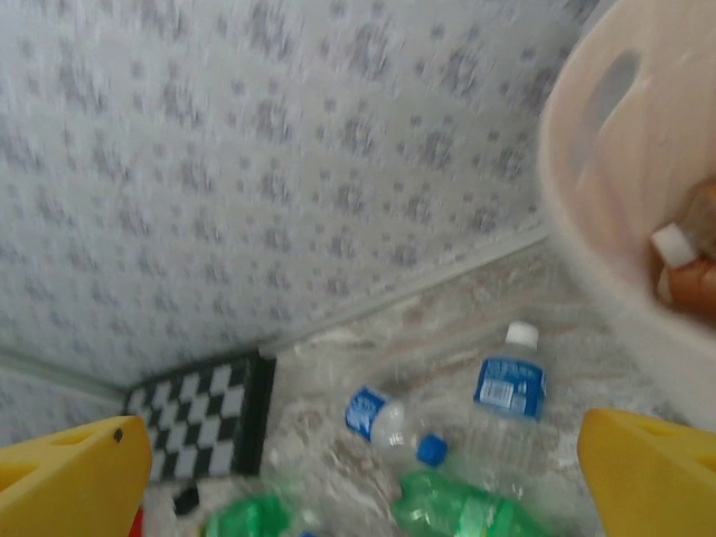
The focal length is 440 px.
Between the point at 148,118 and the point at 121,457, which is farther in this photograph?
the point at 148,118

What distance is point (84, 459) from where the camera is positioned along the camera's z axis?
0.07 meters

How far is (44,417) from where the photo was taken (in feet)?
2.48

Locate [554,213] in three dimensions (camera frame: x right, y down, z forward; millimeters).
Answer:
(84, -24, 188)

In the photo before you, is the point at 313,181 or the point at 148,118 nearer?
the point at 148,118

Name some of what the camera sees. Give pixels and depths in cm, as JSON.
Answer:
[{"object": "white cap", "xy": [672, 243], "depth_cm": 31.6}]

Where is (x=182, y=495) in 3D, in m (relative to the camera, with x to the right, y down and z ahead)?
(-0.262, 0.335, 0.642)

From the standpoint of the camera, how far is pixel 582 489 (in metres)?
0.38

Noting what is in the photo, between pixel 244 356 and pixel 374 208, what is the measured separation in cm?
32.9

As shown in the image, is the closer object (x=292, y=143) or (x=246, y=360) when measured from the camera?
(x=292, y=143)

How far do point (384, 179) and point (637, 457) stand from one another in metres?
0.44

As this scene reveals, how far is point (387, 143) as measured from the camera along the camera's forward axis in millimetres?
458

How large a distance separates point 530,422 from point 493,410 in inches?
2.16

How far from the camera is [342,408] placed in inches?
22.70

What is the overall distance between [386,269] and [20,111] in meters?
0.44

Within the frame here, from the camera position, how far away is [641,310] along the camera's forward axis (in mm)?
150

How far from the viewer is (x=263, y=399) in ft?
2.14

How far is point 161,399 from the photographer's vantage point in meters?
0.76
